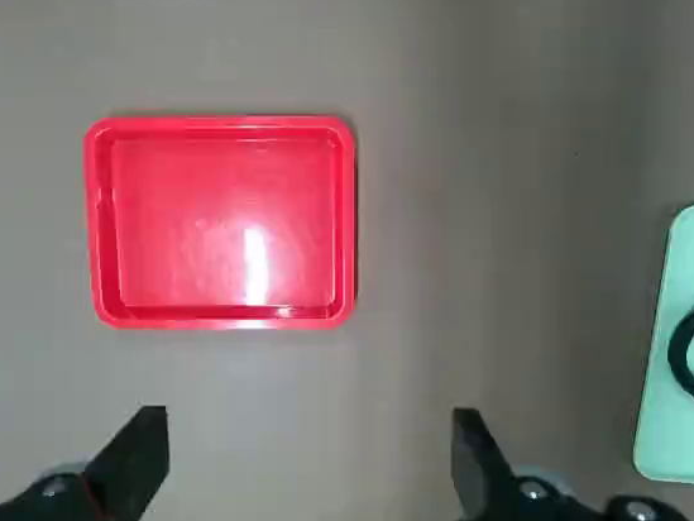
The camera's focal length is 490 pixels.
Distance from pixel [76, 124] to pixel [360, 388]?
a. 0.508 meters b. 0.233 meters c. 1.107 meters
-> a
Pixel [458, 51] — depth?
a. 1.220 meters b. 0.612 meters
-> b
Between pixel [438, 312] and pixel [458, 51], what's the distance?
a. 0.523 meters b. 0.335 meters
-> b
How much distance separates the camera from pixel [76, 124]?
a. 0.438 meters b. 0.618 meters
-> b
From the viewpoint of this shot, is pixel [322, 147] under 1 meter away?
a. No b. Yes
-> b
